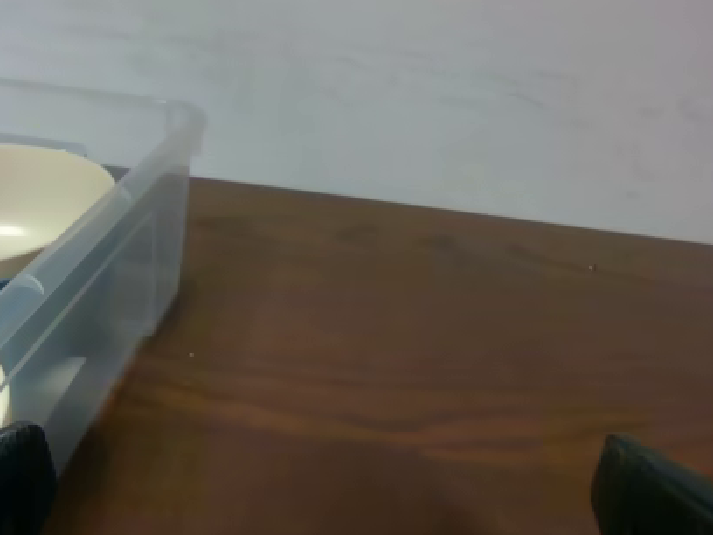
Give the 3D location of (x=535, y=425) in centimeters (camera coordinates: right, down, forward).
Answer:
(10.9, 9.7, 35.5)

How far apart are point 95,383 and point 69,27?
435 millimetres

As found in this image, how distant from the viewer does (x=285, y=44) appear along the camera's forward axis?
1.819 feet

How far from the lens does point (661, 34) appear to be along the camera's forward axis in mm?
542

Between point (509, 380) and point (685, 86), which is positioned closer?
point (509, 380)

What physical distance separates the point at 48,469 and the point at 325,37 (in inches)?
20.68

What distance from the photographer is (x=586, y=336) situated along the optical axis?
17.72 inches

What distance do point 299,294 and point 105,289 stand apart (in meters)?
0.198

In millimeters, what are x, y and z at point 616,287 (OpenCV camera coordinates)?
(232, 18, 526)

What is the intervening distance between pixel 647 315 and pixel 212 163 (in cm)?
44.9

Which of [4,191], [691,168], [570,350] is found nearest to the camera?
[4,191]

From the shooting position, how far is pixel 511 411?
36.3 centimetres

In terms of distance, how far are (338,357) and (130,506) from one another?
6.40 inches

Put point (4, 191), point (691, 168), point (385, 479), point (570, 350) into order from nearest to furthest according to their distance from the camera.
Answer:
point (385, 479), point (4, 191), point (570, 350), point (691, 168)

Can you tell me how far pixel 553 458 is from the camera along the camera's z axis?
0.333 metres

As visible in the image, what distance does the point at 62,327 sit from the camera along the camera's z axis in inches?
8.52

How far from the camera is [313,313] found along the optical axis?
1.387 ft

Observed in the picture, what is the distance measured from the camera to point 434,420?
34.6 cm

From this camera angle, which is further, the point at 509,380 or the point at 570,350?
the point at 570,350

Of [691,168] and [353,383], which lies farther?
[691,168]

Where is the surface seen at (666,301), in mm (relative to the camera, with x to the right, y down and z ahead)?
(271, 30, 516)

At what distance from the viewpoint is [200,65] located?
1.859 feet

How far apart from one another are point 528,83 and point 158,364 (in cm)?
43.7
